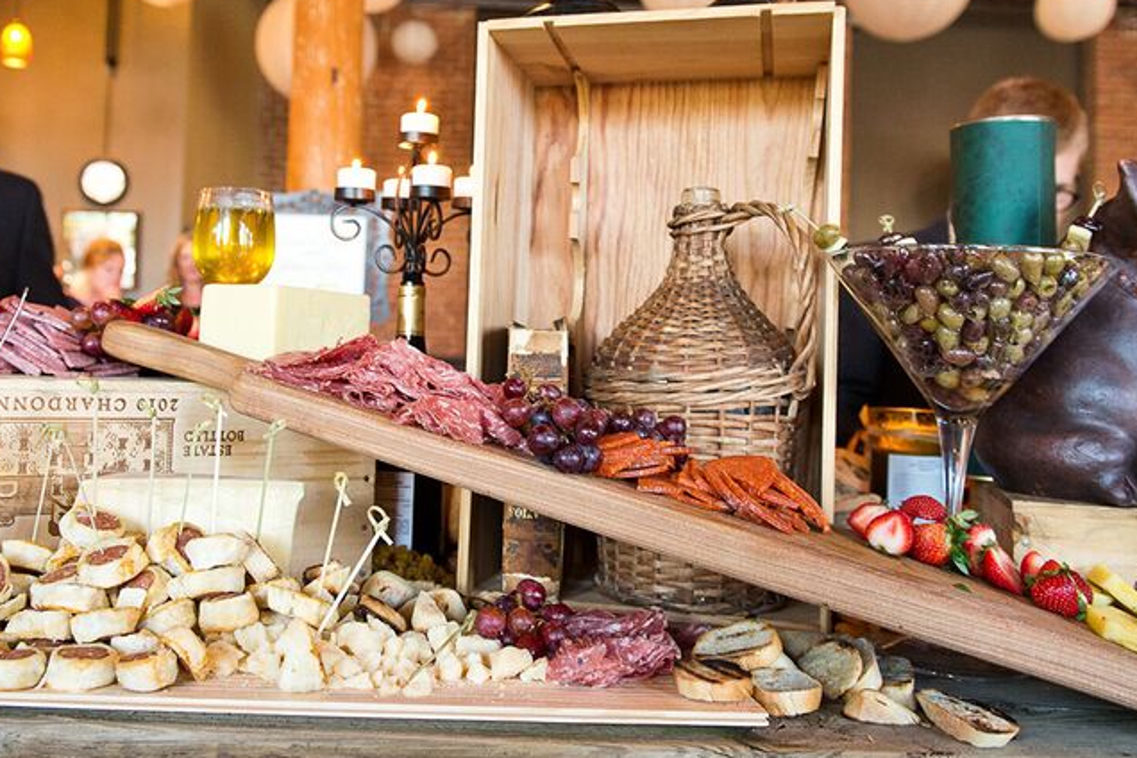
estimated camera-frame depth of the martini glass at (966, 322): 109.0 cm
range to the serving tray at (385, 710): 96.9 cm
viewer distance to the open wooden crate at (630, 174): 147.2 cm
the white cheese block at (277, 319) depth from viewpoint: 123.3 cm
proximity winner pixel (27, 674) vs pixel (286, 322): pixel (27, 674)
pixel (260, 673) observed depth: 100.5 cm
